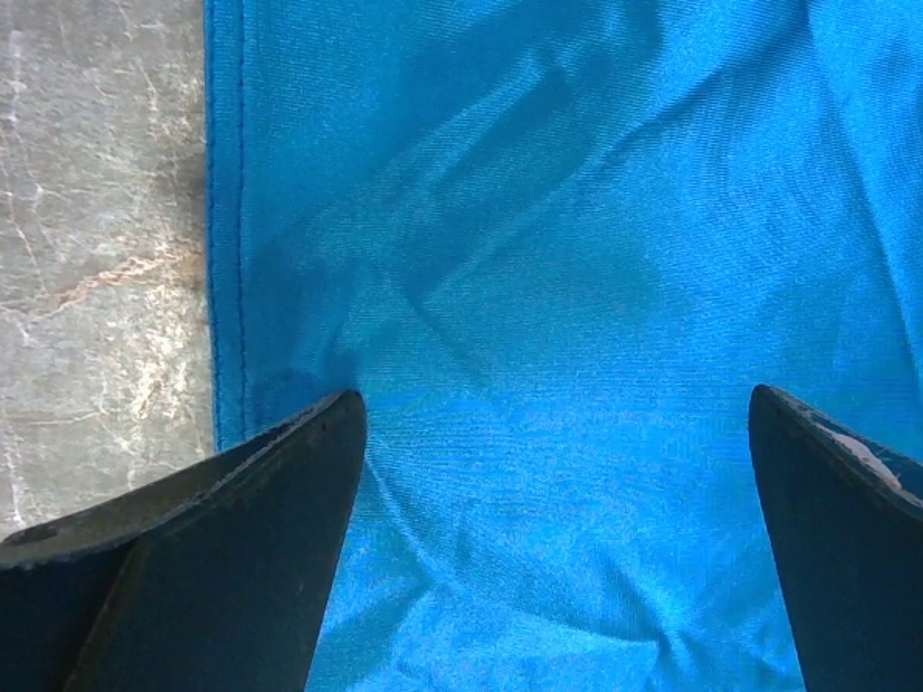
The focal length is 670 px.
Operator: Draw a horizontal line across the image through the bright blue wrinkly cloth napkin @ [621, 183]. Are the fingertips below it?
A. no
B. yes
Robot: B
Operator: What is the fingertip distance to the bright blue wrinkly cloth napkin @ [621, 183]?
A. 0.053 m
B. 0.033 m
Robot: A
